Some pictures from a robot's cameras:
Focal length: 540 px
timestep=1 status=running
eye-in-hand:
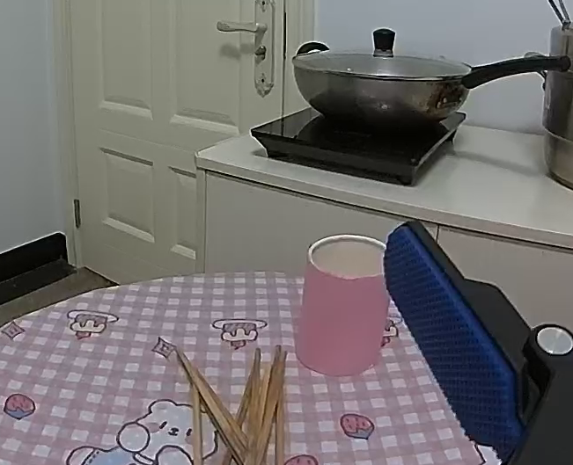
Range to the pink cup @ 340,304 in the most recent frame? 0.459 meters
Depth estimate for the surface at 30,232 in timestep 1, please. 1.842 meters
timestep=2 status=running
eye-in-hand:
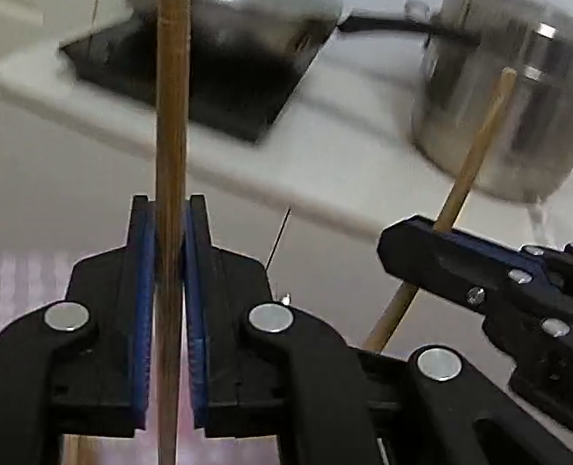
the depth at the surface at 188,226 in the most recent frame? 0.109 meters
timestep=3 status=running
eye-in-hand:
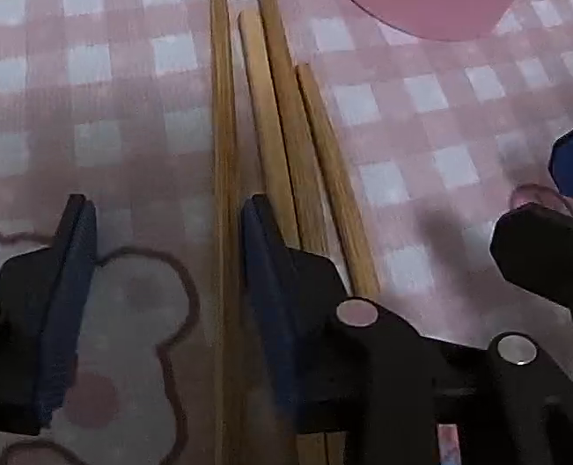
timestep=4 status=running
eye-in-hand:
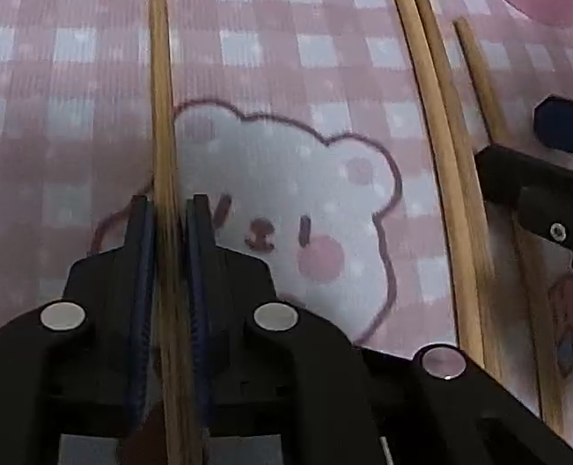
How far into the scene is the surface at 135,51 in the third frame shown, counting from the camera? 0.139 meters
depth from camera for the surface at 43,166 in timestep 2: 0.608 meters
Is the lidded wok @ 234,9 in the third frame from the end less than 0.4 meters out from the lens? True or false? false
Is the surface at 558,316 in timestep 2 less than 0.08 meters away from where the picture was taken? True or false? false
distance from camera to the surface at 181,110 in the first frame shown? 1.480 meters
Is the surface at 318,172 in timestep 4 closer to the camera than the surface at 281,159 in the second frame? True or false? true
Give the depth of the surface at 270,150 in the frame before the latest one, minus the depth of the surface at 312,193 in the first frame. -0.631 meters
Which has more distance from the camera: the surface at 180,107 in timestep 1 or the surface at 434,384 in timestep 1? the surface at 180,107 in timestep 1
